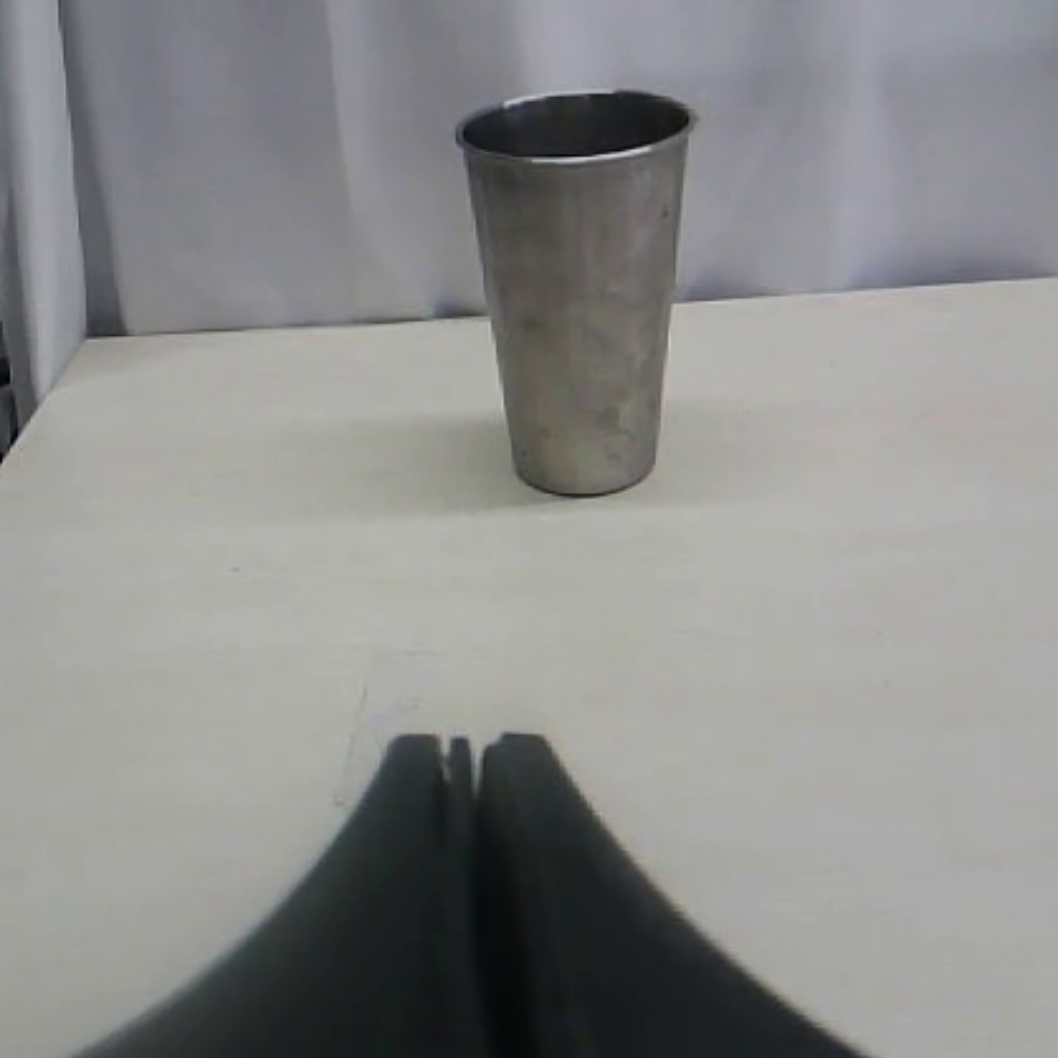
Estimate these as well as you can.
Whats the length of the cup at <573, 284>
Answer in mm.
Approx. 159 millimetres
Determine whether the cup at <573, 284> is narrower than 170 millimetres. (Y/N)
Y
What's the distance to the cup at <573, 284> from the camera position in mm?
Approx. 458 millimetres
